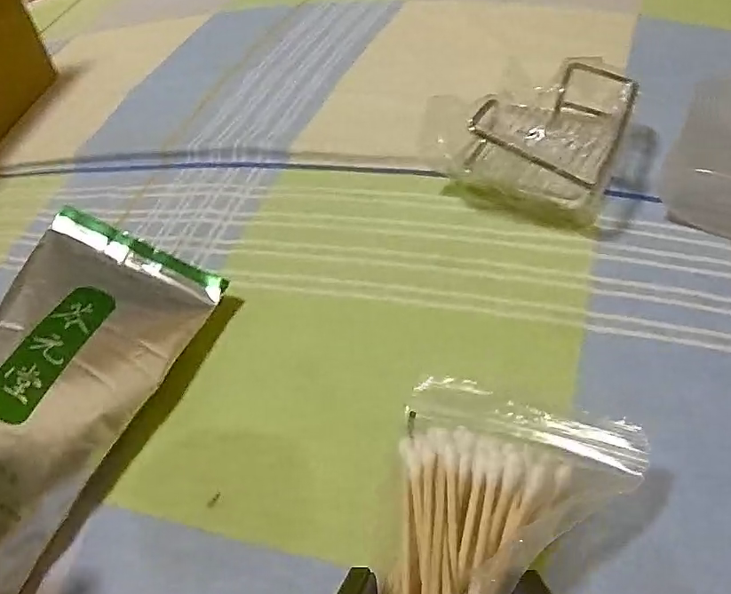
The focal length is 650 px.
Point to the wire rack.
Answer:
[552, 140]

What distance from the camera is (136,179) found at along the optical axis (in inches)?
13.19

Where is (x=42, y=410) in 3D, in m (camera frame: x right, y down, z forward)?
(-0.108, 0.033, 0.199)

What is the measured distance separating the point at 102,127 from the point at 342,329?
243 millimetres

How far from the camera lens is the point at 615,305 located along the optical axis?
8.87 inches

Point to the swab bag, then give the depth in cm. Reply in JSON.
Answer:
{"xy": [489, 506], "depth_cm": 13.4}

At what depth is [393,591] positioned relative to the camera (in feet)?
0.418

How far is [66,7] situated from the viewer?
1.871 feet

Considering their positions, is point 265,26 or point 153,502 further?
point 265,26

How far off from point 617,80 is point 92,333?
0.744ft

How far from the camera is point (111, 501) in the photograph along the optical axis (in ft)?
0.695

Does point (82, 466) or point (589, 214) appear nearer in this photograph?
point (82, 466)

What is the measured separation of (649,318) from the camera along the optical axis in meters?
0.219

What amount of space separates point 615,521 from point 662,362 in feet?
0.199

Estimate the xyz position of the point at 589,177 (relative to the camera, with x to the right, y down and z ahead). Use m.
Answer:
(0.082, -0.047, 0.238)

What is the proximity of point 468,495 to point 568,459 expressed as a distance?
2.5 centimetres

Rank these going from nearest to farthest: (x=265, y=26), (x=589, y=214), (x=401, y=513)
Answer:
(x=401, y=513), (x=589, y=214), (x=265, y=26)

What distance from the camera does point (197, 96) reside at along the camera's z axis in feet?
1.236

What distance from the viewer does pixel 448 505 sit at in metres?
0.137
